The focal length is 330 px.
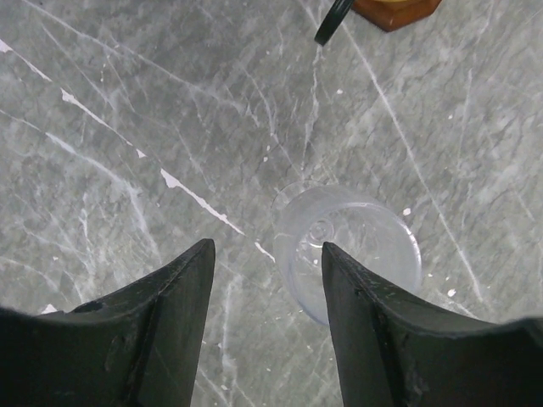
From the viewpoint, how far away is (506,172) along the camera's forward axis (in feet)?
1.043

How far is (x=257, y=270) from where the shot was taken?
1.064 feet

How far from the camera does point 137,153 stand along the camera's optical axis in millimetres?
312

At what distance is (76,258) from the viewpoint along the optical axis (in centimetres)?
32.1

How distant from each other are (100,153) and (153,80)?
0.085 m

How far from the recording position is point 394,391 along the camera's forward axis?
0.067 m

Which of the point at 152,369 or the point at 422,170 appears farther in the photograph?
the point at 422,170

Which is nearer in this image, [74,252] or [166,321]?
[166,321]

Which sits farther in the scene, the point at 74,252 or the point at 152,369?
the point at 74,252

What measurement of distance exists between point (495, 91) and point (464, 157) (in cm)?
6.8

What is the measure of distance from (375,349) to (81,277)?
328mm

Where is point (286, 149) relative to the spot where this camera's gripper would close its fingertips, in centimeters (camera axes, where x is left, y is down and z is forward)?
(-1.3, -7.2, 16.4)

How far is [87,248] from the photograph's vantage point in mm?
320

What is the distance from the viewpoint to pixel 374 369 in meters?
0.074

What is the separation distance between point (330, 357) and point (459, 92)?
0.286 meters

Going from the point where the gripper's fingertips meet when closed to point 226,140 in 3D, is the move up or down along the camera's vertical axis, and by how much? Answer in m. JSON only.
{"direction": "up", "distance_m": 0.080}

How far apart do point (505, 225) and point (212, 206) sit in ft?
0.941

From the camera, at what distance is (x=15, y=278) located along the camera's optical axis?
0.322m

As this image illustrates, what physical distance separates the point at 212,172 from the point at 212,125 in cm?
4.4

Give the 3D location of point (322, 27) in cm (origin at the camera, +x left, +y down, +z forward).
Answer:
(-3.8, -12.9, 23.8)

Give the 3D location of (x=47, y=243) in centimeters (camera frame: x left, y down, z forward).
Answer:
(21.7, 3.7, 31.9)

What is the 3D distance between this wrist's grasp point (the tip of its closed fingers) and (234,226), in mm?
174

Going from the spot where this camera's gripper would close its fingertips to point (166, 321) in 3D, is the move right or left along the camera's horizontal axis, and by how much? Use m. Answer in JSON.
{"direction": "left", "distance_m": 0.028}

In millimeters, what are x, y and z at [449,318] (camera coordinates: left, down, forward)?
(-37, 24, 69)

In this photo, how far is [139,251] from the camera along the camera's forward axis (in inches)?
12.64
